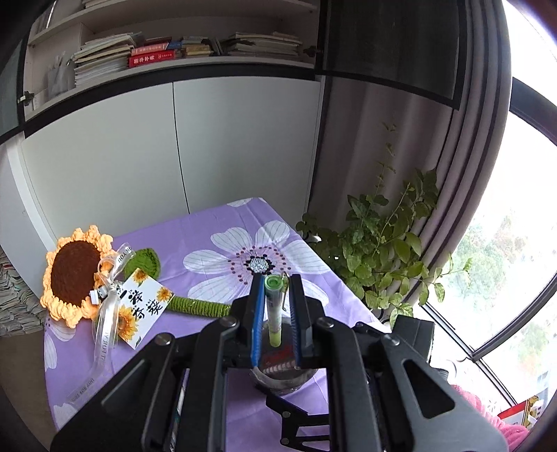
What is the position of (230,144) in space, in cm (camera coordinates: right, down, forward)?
(-15.7, -26.5, 63.3)

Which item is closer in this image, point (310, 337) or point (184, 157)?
point (310, 337)

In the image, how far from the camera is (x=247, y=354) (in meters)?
0.066

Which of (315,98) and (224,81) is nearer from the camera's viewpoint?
(224,81)

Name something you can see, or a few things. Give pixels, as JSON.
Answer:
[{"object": "pale barrel", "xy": [272, 309]}]

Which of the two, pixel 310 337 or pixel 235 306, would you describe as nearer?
pixel 310 337

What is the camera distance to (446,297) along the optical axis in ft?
2.842

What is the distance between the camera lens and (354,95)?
2.099 ft

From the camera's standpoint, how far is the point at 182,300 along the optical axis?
0.273m

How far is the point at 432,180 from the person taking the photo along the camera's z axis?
518 mm

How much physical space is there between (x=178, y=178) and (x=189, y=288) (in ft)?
1.360

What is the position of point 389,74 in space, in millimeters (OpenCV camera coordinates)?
(321, -447, 447)

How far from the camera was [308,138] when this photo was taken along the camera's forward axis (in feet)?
2.588

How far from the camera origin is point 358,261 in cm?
53.2

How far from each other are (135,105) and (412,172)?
838 millimetres

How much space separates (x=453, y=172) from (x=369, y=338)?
0.634 metres

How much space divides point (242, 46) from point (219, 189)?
1.761ft

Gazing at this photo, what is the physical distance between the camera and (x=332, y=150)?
32.57 inches
